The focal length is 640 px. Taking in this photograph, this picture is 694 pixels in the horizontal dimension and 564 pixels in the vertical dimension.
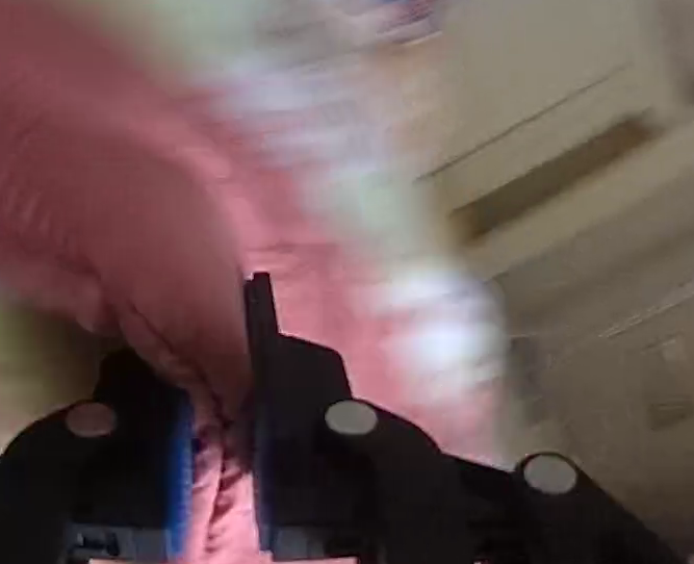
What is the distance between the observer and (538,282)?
3.736 ft

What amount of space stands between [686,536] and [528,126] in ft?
3.05

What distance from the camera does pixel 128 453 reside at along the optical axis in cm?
8.4

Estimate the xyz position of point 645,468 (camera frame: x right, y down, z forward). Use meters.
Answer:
(0.607, 0.398, 1.164)

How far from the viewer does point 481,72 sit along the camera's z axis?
103.8 centimetres

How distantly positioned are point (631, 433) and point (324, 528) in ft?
4.09

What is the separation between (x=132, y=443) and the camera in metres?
0.09

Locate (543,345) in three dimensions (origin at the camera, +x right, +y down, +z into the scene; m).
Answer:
(0.367, 0.130, 1.164)

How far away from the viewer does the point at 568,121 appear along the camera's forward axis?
3.324ft

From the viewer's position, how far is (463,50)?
1036 mm

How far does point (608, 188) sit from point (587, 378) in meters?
0.36

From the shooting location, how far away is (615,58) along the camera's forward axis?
0.95 meters

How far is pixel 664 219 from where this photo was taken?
103.4 centimetres

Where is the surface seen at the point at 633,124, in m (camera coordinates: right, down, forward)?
(0.484, -0.232, 0.973)

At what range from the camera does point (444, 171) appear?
110.6cm
